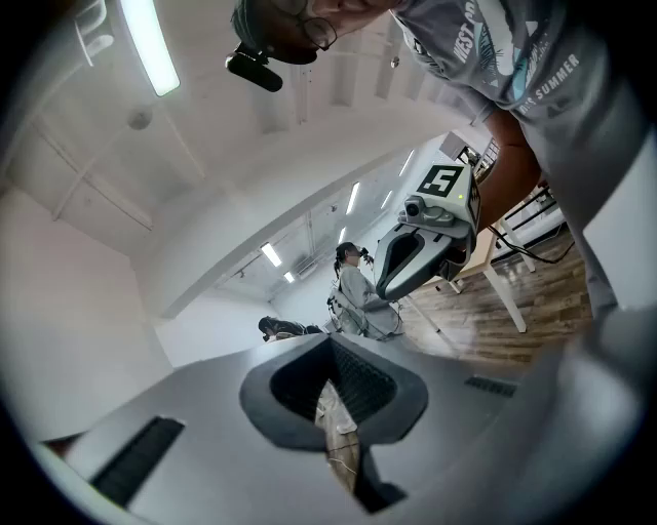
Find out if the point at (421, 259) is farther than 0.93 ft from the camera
no

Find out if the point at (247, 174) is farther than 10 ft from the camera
no

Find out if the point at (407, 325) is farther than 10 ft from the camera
no

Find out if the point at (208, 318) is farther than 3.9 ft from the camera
yes

